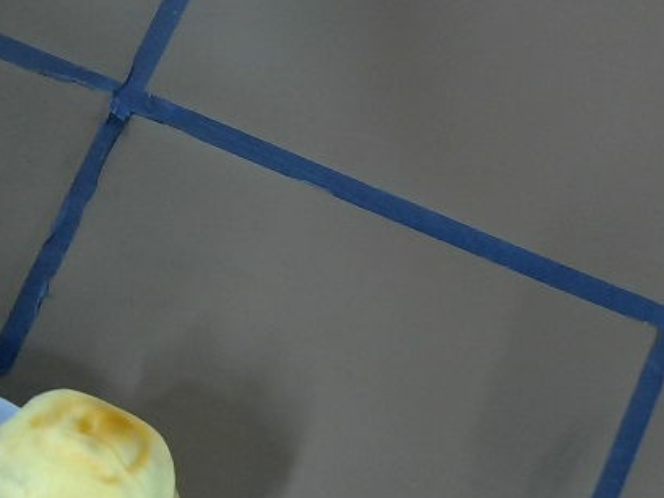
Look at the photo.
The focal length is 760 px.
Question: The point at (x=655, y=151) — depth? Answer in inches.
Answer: Maybe 12.2 in.

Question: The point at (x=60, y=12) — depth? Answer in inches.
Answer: Maybe 12.6 in.

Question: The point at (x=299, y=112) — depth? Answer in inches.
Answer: Maybe 12.3 in.

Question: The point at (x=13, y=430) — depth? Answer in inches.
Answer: Maybe 9.4 in.

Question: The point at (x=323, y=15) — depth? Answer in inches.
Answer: Maybe 12.5 in.

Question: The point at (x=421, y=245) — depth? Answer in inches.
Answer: Maybe 12.1 in.

